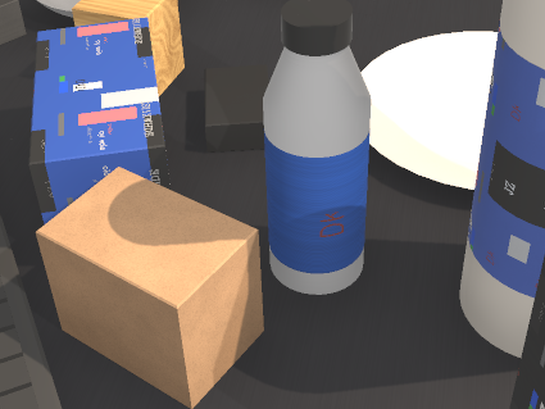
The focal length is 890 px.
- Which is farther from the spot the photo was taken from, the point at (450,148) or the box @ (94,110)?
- the point at (450,148)
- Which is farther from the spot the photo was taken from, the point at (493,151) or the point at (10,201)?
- the point at (10,201)
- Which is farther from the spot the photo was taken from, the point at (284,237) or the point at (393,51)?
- the point at (393,51)
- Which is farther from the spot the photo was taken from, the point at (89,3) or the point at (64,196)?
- the point at (89,3)
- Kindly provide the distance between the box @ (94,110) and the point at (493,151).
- 0.203 meters
